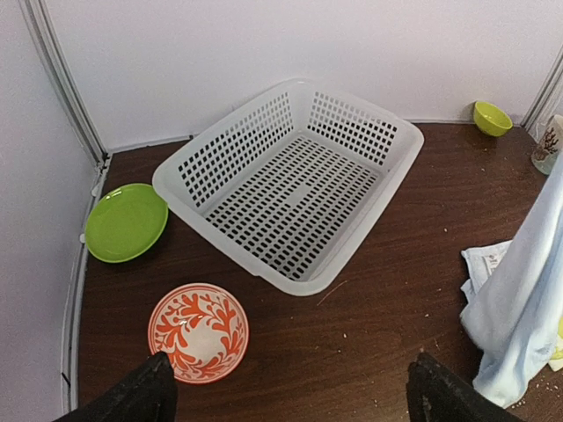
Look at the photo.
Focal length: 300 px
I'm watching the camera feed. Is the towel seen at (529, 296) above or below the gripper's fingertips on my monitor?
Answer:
Above
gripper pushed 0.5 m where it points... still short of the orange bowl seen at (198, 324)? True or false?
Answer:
False
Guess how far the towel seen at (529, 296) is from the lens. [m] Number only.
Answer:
0.226
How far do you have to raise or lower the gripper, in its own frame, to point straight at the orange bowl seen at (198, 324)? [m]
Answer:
0.170 down
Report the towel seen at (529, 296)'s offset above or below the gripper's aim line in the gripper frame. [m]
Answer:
0.077 down
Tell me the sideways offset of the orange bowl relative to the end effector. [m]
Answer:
0.114 to the left
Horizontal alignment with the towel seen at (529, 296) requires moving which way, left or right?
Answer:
right
